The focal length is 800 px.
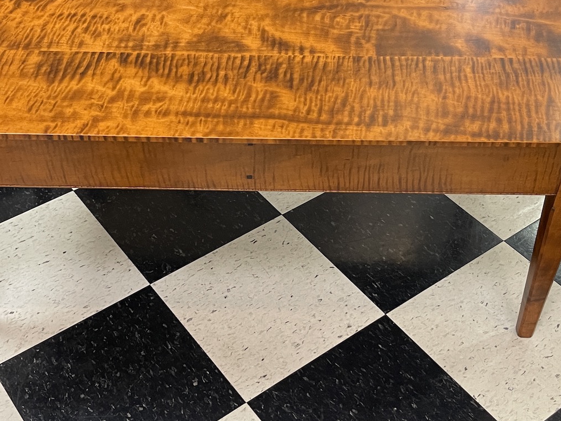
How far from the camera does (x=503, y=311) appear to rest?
5.19ft

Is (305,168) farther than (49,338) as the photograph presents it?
No

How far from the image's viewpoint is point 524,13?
4.51 feet

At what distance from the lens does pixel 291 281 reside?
1.63 meters

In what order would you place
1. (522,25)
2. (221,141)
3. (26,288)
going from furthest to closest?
(26,288), (522,25), (221,141)

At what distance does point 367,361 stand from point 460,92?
546mm

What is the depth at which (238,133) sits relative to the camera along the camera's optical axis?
44.8 inches

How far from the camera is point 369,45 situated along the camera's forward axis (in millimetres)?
1300

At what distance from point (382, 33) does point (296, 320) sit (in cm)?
58

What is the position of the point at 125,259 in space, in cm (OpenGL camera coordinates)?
(-32, -10, -166)

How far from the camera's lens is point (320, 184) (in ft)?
4.15

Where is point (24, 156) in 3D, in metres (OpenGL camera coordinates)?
(-0.39, 0.08, -1.21)

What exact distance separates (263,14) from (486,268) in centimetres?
71

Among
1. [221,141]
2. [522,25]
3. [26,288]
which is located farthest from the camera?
[26,288]

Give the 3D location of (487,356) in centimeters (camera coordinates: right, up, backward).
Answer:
(39, -27, -151)

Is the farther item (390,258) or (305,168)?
(390,258)

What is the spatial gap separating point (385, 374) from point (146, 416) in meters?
0.44

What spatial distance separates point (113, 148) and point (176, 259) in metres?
0.51

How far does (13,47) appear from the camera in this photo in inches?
50.1

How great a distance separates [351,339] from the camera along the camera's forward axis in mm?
1528

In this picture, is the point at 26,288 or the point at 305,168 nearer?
the point at 305,168

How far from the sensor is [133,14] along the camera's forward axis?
1.35 metres

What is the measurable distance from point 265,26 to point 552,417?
2.75 feet
